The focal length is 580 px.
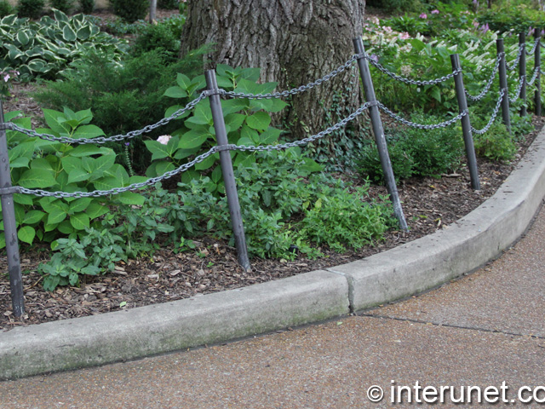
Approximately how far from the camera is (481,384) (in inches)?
111

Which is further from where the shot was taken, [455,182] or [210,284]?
[455,182]

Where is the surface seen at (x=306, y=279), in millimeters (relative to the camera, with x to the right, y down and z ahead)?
(205, 458, 3514)

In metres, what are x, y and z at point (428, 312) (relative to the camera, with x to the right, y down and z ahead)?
(0.97, 0.67, 3.60)

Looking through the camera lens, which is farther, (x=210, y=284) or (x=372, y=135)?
(x=372, y=135)

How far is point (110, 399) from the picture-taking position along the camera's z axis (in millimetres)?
2699

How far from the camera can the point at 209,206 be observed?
4074 millimetres

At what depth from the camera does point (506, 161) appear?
639 centimetres

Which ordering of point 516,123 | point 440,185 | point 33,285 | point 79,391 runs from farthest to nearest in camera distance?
point 516,123 → point 440,185 → point 33,285 → point 79,391

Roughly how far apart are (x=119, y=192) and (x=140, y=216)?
0.79 ft

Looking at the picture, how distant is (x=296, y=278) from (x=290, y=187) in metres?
0.88

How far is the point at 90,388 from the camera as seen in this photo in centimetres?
278

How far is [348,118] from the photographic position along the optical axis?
442 centimetres

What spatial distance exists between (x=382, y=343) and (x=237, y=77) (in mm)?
2644

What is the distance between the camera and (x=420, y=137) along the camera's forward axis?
225 inches

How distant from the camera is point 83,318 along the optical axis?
307cm

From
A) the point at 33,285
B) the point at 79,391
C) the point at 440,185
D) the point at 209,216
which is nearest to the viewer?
the point at 79,391

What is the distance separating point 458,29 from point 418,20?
155 cm

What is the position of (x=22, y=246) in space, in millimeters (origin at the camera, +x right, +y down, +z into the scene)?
(-1686, 284, 3897)

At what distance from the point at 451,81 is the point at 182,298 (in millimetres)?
5362

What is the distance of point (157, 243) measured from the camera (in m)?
4.00

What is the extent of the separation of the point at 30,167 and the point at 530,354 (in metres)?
3.22

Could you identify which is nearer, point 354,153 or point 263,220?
point 263,220
